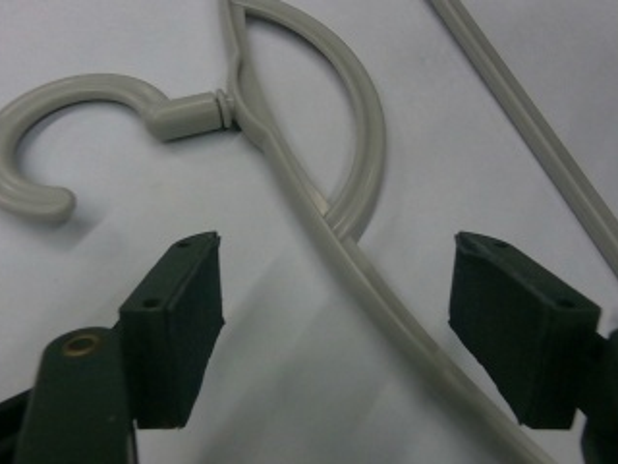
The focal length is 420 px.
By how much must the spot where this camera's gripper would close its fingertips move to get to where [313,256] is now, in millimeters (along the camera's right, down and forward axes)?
(-6, 0, 21)

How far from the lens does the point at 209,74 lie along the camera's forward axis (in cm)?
16.8

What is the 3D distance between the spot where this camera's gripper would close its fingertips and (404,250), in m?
0.03

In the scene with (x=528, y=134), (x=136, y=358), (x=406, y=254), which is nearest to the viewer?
(x=136, y=358)

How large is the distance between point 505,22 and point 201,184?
0.16m

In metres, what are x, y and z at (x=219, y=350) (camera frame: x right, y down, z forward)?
(-0.026, 0.034, 0.120)

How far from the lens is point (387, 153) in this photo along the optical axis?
0.507 feet

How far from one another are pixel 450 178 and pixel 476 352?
78 mm

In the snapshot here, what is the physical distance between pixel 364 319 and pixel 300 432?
0.04 m

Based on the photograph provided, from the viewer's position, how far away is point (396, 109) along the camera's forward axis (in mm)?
165

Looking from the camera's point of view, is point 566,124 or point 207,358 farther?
point 566,124

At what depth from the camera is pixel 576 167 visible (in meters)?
0.16

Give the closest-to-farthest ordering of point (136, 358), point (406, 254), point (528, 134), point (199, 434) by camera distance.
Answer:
point (136, 358)
point (199, 434)
point (406, 254)
point (528, 134)

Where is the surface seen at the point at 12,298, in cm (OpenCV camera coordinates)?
(-8.9, 2.0, 12.3)

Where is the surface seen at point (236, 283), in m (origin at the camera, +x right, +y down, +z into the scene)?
(-0.022, 0.016, 0.129)

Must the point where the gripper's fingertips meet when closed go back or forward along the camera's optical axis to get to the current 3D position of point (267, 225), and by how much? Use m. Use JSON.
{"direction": "forward", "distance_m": 0.026}

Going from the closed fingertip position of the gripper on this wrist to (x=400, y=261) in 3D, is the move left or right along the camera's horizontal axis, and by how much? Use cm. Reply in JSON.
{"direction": "right", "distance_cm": 2.2}

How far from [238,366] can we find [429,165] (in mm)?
96

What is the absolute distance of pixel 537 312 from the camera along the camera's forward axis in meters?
0.07

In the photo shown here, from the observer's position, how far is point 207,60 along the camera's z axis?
172mm

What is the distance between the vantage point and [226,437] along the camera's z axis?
4.33 inches

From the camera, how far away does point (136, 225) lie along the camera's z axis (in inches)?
5.37

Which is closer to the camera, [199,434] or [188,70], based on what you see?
[199,434]

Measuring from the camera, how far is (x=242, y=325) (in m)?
0.12

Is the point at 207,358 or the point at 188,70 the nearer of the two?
the point at 207,358
